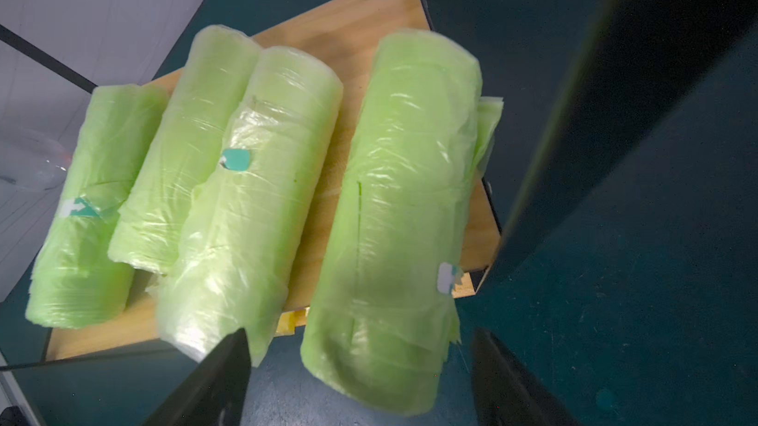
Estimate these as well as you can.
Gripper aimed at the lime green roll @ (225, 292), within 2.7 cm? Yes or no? no
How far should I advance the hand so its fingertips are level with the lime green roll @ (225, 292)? 3.3 cm
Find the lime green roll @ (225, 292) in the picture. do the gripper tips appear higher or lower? lower
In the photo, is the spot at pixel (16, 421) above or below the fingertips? below
